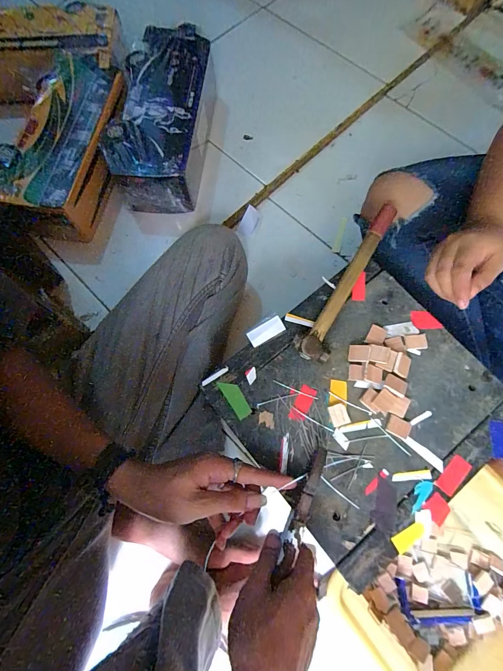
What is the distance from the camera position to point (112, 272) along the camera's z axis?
65.0 centimetres

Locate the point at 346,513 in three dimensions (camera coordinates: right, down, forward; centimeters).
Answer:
(10.0, 18.7, 35.4)

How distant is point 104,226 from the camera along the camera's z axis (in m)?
0.66

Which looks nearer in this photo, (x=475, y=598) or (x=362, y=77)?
(x=475, y=598)

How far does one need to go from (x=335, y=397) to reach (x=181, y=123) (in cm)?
54.9

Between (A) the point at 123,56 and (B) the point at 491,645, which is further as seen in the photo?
(A) the point at 123,56

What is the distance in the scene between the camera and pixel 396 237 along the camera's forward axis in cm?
47.9

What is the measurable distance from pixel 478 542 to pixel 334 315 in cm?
43.1

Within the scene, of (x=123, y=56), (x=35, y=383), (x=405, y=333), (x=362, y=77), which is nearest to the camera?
(x=405, y=333)

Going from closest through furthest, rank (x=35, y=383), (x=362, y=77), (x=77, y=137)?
(x=35, y=383) → (x=77, y=137) → (x=362, y=77)

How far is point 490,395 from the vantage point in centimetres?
38.4

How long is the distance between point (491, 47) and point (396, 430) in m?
0.99

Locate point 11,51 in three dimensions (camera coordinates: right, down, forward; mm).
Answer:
(-464, -549, 648)

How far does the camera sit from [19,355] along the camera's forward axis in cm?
45.9

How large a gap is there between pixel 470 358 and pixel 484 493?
205 mm

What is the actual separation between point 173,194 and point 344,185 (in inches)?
14.40

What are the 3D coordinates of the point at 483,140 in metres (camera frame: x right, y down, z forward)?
(0.499, -0.420, 0.722)

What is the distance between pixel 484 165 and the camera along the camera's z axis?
0.44 m

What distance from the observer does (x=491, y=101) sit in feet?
2.49

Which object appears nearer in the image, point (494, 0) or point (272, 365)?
point (272, 365)

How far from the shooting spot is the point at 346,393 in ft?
1.28

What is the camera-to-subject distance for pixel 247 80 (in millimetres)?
811

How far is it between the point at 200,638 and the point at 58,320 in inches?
17.68
